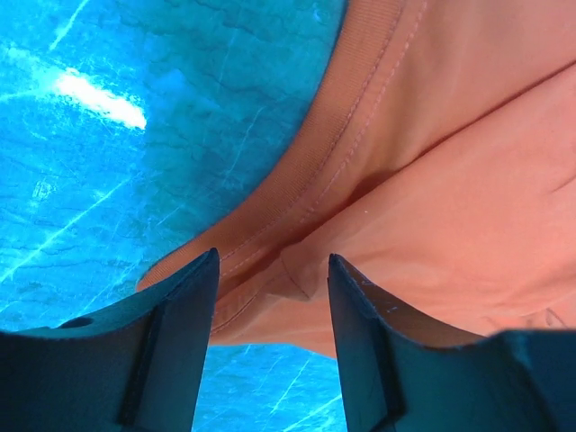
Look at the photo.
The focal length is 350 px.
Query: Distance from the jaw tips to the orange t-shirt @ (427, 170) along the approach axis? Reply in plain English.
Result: Along the gripper's pointing direction, the orange t-shirt lies ahead of the fingertips by 4.3 centimeters.
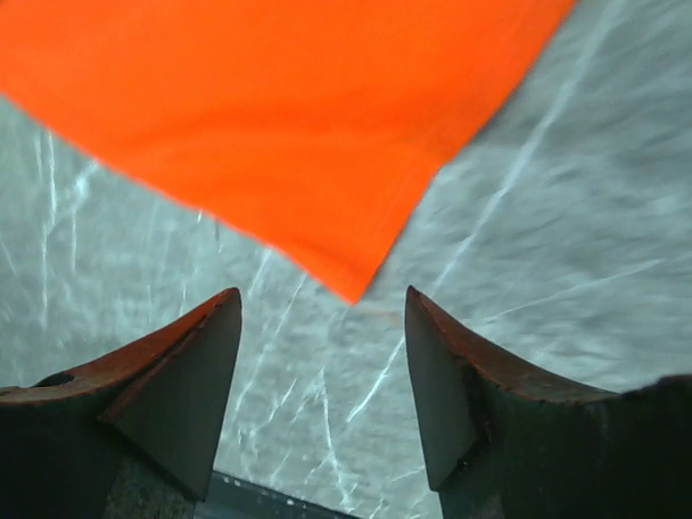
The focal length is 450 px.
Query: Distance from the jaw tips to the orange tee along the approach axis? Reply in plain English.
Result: Along the gripper's pointing direction, the orange tee lies ahead of the fingertips by 13.5 centimeters.
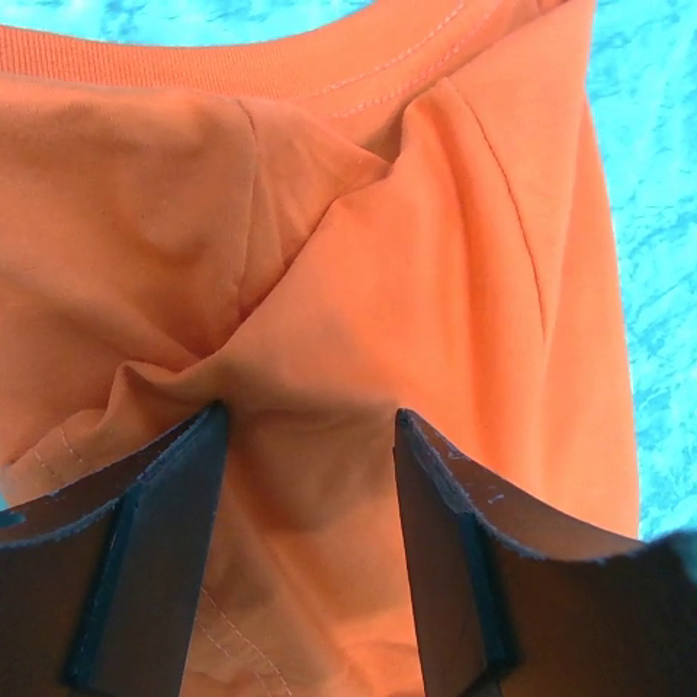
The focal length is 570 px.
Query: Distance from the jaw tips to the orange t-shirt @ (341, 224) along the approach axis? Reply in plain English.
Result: Along the gripper's pointing direction, the orange t-shirt lies ahead of the fingertips by 4.4 centimeters.
